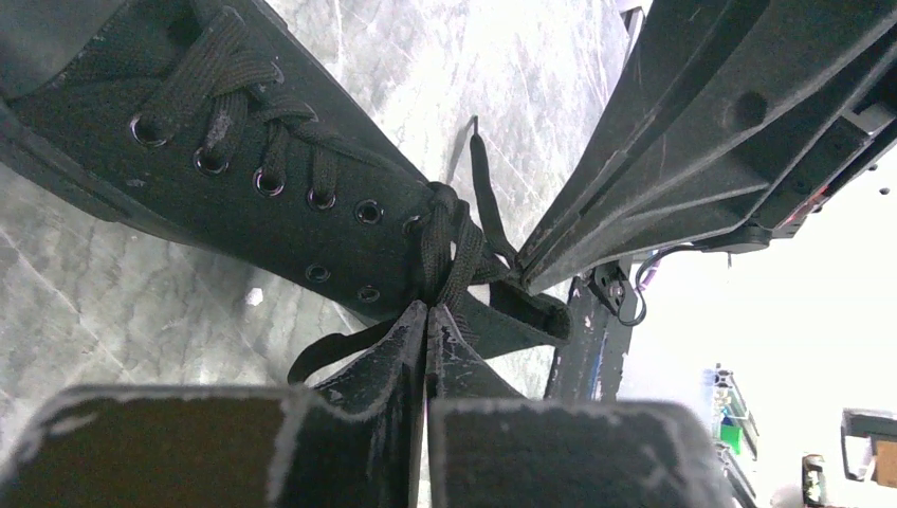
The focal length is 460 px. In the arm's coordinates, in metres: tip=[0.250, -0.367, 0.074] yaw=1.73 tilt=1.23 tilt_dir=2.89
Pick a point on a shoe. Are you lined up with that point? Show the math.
Shoe: pixel (195, 132)
Going straight down, the gripper lands at: (367, 311)
Gap right in the image ~ -0.068 m
Gap up in the image ~ 0.045 m
Image right, in the arm's axes = (cos(yaw), sin(yaw)) = (cos(1.73), sin(1.73)) = (-0.159, 0.987)
Image up, in the arm's axes = (-sin(yaw), cos(yaw)) = (-0.987, -0.159)
Move = gap right * image right + gap up * image up = -0.068 * (-0.159, 0.987) + 0.045 * (-0.987, -0.159) = (-0.034, -0.074) m
Goal = tip + move = (0.250, -0.367) + (-0.034, -0.074) = (0.216, -0.441) m
Length of the move = sqrt((-0.034)**2 + (-0.074)**2) = 0.081 m
Lined up (within 0.02 m)? 0.081 >= 0.02, so no
